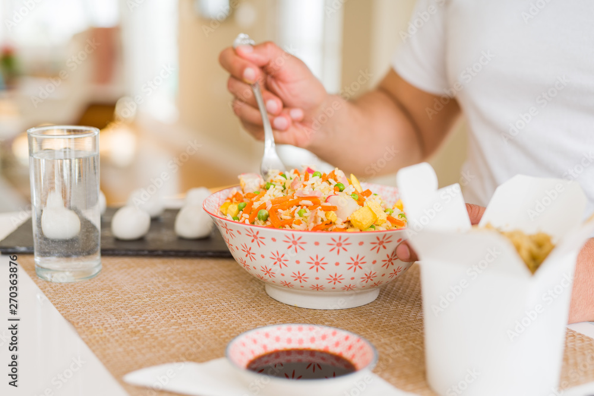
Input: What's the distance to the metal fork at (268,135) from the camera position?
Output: Around 85.3 centimeters.
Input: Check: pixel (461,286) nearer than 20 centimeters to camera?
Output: No.
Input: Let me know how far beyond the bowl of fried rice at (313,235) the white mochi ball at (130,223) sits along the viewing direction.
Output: Around 18.4 centimeters.
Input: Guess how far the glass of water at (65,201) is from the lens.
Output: Around 71.4 centimeters.
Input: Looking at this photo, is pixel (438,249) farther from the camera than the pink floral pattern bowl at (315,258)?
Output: No.
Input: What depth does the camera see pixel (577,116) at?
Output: Around 80.6 centimeters.
